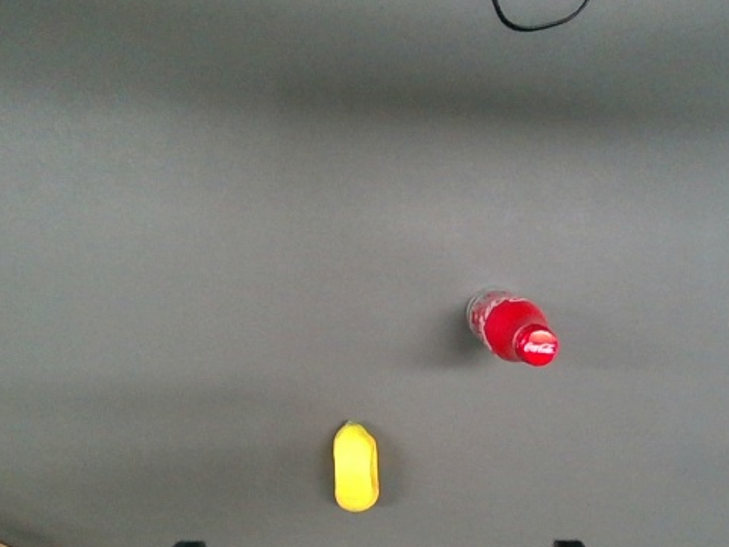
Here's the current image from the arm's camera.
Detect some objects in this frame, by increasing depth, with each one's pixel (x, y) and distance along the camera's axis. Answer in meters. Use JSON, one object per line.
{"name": "red soda bottle", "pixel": [511, 326], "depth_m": 0.468}
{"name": "yellow object", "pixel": [355, 450], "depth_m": 0.573}

